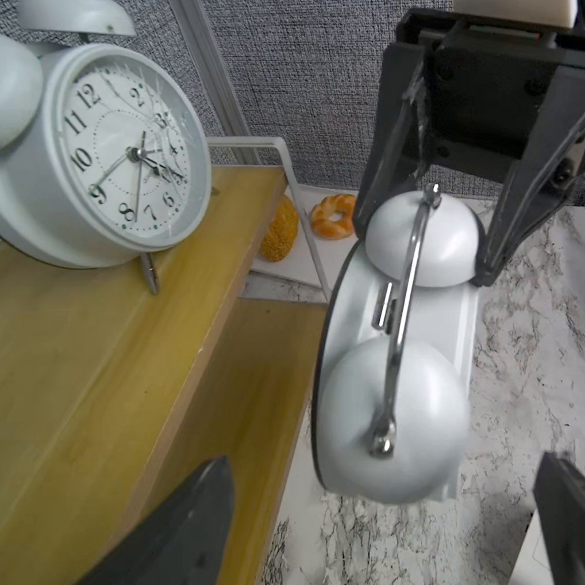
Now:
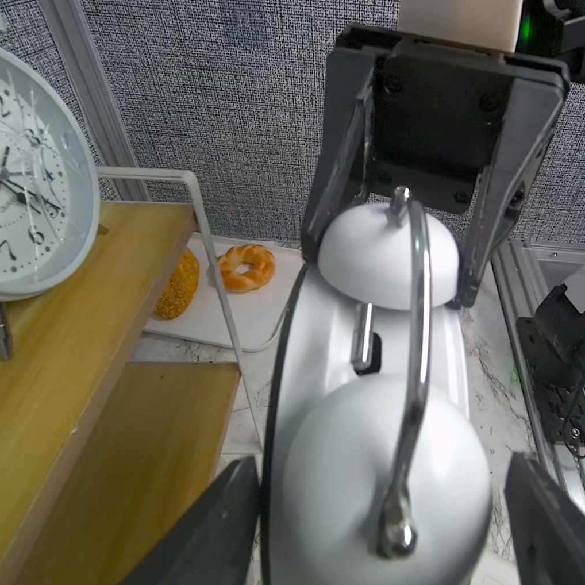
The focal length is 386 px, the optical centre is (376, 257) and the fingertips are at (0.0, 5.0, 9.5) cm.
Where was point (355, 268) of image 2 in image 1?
[388, 250]
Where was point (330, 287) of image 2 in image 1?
[371, 263]
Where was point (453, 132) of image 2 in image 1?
[504, 112]
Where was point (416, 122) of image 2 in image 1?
[468, 104]
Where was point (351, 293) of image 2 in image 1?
[384, 270]
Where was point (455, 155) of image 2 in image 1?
[508, 131]
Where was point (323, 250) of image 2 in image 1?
[369, 232]
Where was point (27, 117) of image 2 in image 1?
[155, 104]
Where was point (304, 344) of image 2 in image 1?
[346, 306]
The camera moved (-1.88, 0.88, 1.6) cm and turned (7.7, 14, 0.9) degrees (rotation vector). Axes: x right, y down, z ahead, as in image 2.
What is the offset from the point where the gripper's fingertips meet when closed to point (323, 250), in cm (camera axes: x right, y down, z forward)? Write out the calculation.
Match in image 1: (369, 232)
Lens distortion: small
With the camera's turn undone = (369, 232) rotated by (-7.7, -14, -0.9) degrees = (272, 285)
Parallax in x = 272 - 323 = -51 px
Pixels from centre = 272 - 376 = -104 px
Depth = (focal length * move right - pixels from centre * move ahead) / parallax = (386 * (-1.88) - (-104) * 1.6) / (-51) = (-725.68 - (-166.4)) / (-51) = -559.28 / (-51) = 11.0 cm
Right of the camera = (x - centre x) * depth / focal length = (323 - 376) * 11.0 / 386 = -1.5 cm
Down from the camera = (y - centre y) * depth / focal length = (250 - 257) * 11.0 / 386 = -0.2 cm
From the fingertips = (right, down, depth) - fingertips = (-1.5, -0.2, 11.0) - (0.0, 5.0, 9.5) = (-1.5, -5.2, 1.5) cm
If I closed now, would that point be between the fingertips? no
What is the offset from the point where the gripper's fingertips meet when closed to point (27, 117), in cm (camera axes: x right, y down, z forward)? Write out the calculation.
Match in image 1: (155, 104)
Lens distortion: small, but non-square pixels can throw off triangulation
Depth: about 18.1 cm
Right of the camera: about -16.5 cm
Down from the camera: about -6.2 cm
From the fingertips = (right, down, depth) - fingertips = (-16.5, -6.2, 18.1) - (0.0, 5.0, 9.5) = (-16.5, -11.2, 8.6) cm
If I closed now, would that point be between the fingertips? no
